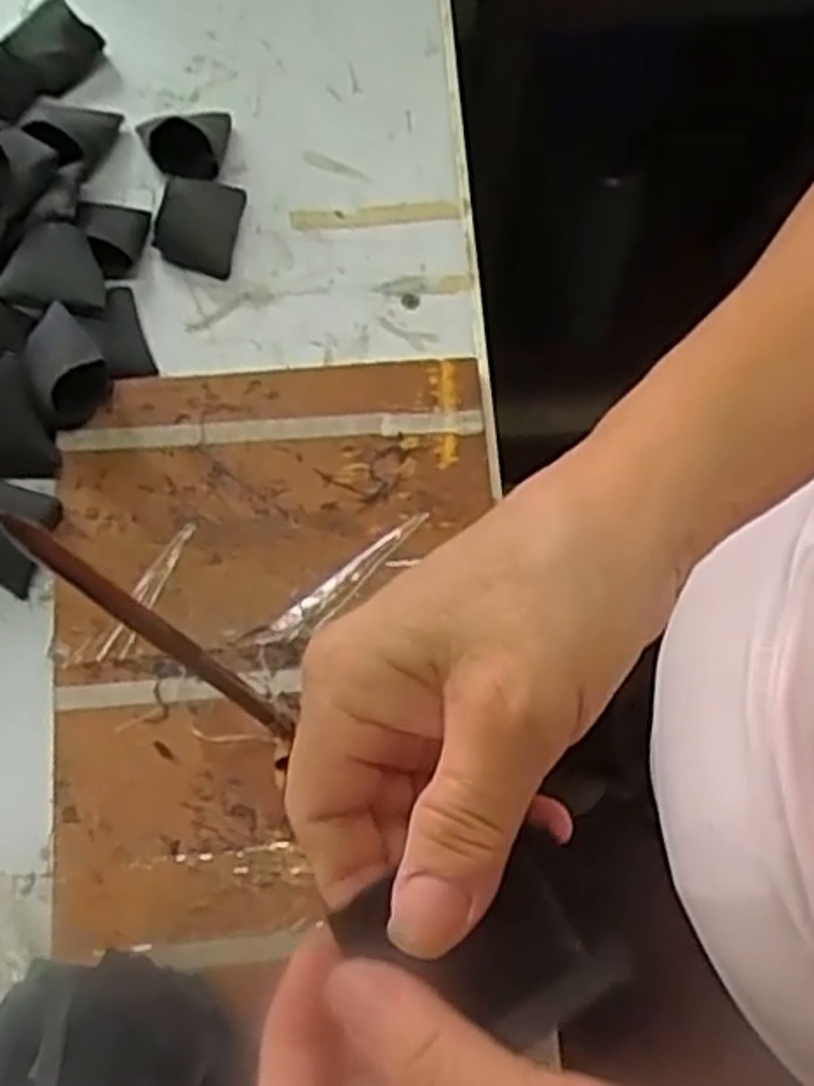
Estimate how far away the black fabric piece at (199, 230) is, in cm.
42.5
